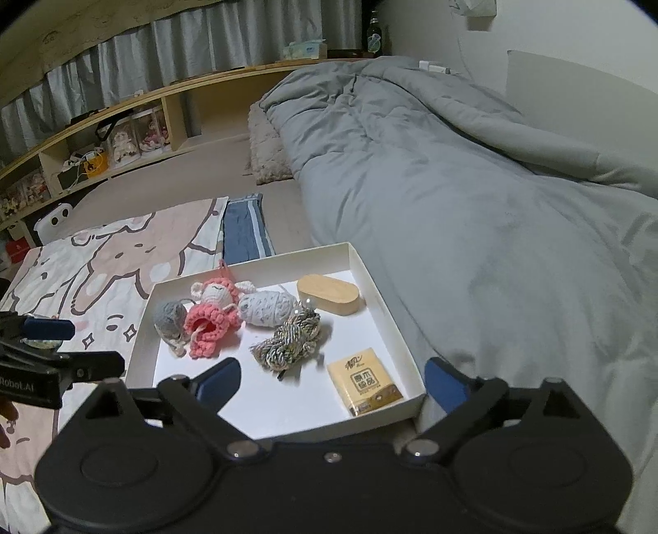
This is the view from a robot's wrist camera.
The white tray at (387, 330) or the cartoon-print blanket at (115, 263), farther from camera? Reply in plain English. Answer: I'd go with the cartoon-print blanket.
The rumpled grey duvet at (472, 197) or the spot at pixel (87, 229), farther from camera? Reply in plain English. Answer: I'd go with the spot at pixel (87, 229).
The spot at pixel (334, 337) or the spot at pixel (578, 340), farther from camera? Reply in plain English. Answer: I'd go with the spot at pixel (334, 337).
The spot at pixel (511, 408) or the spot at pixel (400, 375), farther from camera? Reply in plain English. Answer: I'd go with the spot at pixel (400, 375).
